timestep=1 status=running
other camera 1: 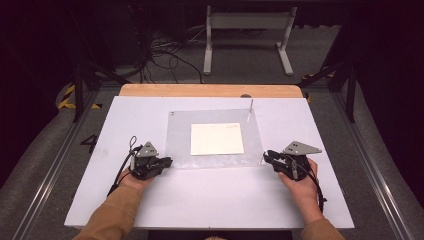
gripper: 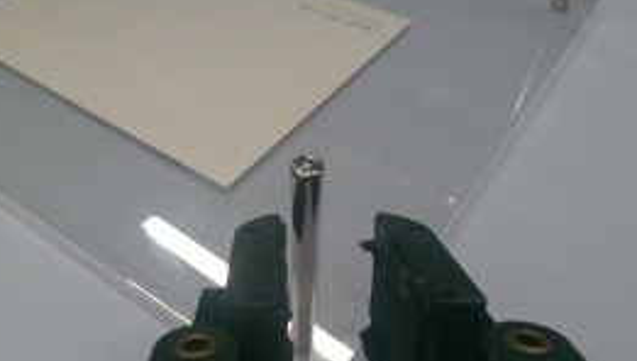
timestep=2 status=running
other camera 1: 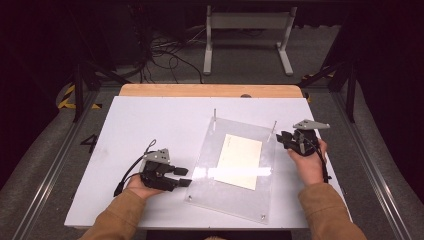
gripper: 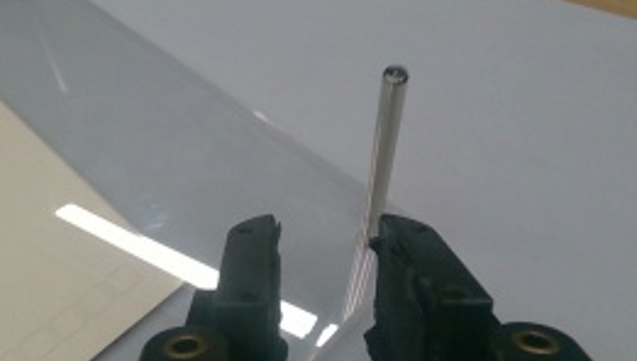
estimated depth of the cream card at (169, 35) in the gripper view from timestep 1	249 millimetres.
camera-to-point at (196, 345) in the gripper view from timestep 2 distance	68 millimetres.
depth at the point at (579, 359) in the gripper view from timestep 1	66 millimetres.
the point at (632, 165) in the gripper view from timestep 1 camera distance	199 millimetres.
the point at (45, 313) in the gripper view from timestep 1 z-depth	146 millimetres.
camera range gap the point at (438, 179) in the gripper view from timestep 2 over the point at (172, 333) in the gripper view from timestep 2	131 millimetres.
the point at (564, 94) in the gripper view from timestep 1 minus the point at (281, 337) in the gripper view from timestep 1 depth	154 millimetres.
